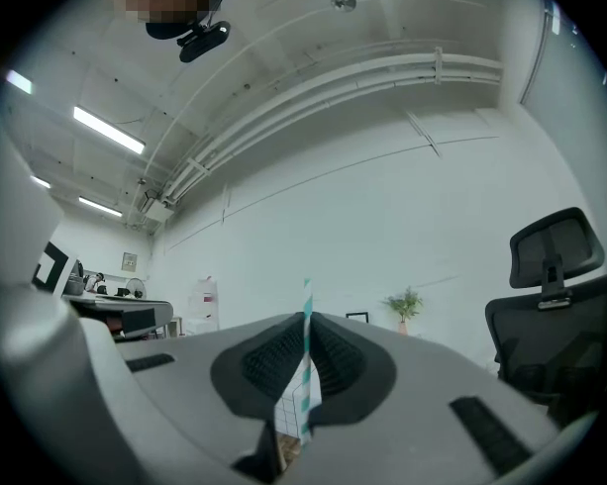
What's the camera depth reading for pixel (381, 257), in cm?
about 92.6cm
Depth-wise, pixel (170, 231) or pixel (392, 239): which comes first?
pixel (392, 239)
Estimate how far pixel (347, 248) lies from pixel (410, 182) in the physical scene. I need it in cm.
about 70.0cm
Tell me the distance between the camera and pixel (403, 123). I need it in cm.
about 103.6cm
Distance of pixel (410, 182) from the lens, in cm?
about 92.6cm
Pixel (403, 201) is how far from the camera, in cm?
about 92.8cm
Next, the distance between pixel (403, 123) and pixel (392, 239). I need it in cm.
about 118.4cm
Tell me the distance between the camera and pixel (347, 248). I need it in cm.
about 105.2cm
